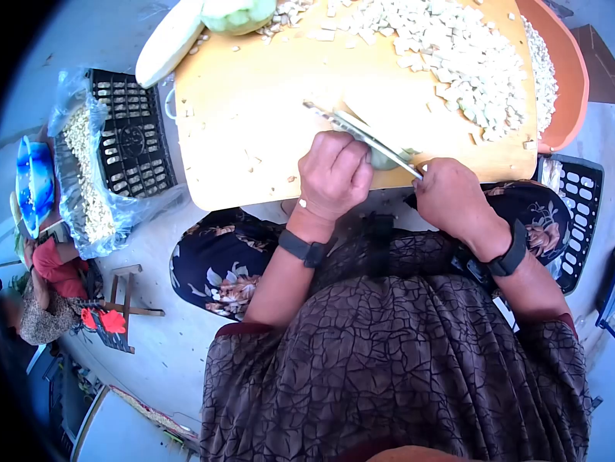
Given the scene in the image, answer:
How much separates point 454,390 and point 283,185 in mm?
317

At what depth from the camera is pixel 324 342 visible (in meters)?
0.206

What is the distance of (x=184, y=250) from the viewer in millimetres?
294

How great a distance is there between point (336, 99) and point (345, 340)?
11.25 inches

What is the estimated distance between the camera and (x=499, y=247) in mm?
170

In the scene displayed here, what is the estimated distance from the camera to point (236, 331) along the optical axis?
26.0 cm

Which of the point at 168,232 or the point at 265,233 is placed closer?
the point at 265,233

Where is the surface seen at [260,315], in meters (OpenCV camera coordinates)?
(-0.062, 0.106, 0.287)

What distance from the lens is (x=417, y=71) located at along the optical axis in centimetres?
24.3

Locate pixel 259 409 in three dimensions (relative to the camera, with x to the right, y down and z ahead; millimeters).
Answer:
(-50, 155, 163)

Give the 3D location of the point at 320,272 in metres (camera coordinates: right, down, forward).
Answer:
(0.019, 0.062, 0.352)

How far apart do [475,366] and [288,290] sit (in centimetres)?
22.8

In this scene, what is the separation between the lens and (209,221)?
39.2 centimetres

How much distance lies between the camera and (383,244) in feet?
1.105

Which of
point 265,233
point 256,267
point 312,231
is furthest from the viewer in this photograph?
point 265,233

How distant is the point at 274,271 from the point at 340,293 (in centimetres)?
9.8

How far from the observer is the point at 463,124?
0.263 m

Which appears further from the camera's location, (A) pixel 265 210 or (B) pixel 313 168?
(A) pixel 265 210

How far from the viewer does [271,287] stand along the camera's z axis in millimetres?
298

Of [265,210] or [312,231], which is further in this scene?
[265,210]

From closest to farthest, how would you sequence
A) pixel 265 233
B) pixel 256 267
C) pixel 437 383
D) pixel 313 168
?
pixel 437 383
pixel 313 168
pixel 256 267
pixel 265 233

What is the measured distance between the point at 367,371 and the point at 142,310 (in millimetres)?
1185

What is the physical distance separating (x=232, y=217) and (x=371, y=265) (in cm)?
27.4
